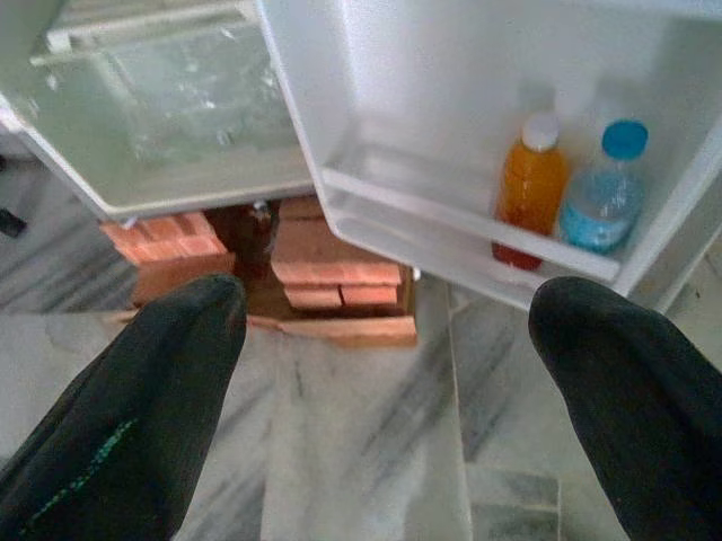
Judge whether the orange bottle at <527, 186> lies more than 30 in away from the camera.
no
Need the closer of pixel <201, 461> and pixel <169, 250> to the camera. Tell me briefly.
For pixel <201, 461> versus pixel <169, 250>, closer to the camera is pixel <201, 461>.
From where this photo was taken, how far away is pixel <237, 347> (inches)? A rough figure will do. Tell me briefly.
In this image, the depth of pixel <237, 347> is roughly 4 in.
